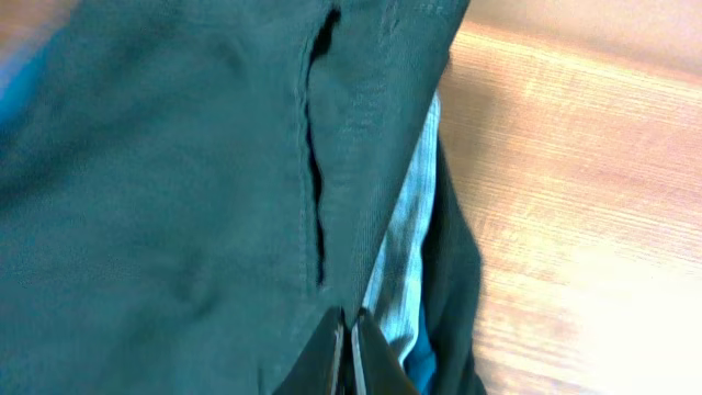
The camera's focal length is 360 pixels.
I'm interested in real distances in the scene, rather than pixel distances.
(1) What's the length of the vector from the point at (157, 181) to the point at (682, 66)?
Solution: ~373 millimetres.
(2) What's the length of the vector from the point at (327, 29) to the point at (105, 166)?
Solution: ~172 millimetres.
(3) What's the length of the vector from the point at (76, 24) to the point at (197, 290)?
Solution: ~204 millimetres.
(4) Which is the more faraway one, the point at (197, 290) or the point at (682, 66)?
Solution: The point at (682, 66).
(5) Give me the depth of the point at (105, 166).
Solution: ~230 millimetres.
(6) What's the depth of the point at (157, 181) in this frame?
Solution: ~228 millimetres.
(7) Can you tell how far the point at (76, 24) is from the camera?
Solution: ~244 millimetres.
(8) camera to the point at (19, 143) distance pls
Solution: ~230 millimetres.
